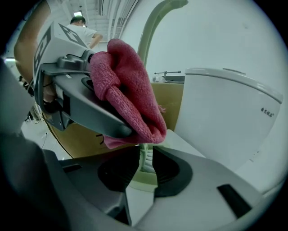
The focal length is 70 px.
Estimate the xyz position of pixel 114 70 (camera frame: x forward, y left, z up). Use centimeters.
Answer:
(6.2, 3.2, 4.6)

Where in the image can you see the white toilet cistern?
(225, 112)

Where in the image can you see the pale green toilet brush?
(152, 32)

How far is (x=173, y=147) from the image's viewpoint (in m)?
0.247

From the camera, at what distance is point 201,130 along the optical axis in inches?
8.74

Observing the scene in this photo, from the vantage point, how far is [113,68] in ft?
0.203

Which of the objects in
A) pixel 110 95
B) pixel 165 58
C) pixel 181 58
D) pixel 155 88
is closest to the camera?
pixel 110 95

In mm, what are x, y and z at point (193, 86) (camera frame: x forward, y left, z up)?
(222, -193, 109)

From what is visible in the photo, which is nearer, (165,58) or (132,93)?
(132,93)

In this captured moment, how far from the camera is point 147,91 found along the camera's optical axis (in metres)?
0.068

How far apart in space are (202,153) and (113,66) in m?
0.386

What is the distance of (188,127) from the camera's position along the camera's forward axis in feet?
0.912

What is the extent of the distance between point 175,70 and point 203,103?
1.460 feet

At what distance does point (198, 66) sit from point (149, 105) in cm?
52.6

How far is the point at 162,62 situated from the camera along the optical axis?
1.952ft

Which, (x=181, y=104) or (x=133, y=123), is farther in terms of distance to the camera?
(x=181, y=104)

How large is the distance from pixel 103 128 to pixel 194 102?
0.994 ft

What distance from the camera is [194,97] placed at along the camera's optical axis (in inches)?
8.98

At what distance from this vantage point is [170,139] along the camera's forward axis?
0.287 m
